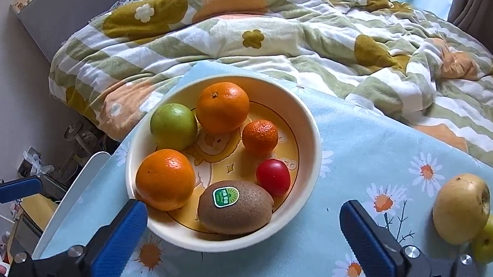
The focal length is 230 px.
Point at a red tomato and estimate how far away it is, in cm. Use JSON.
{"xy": [273, 176], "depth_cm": 19.7}
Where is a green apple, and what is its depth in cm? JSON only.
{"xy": [173, 124], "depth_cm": 22.6}
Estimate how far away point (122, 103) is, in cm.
61.6
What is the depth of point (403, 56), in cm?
55.1
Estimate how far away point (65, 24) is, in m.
0.748
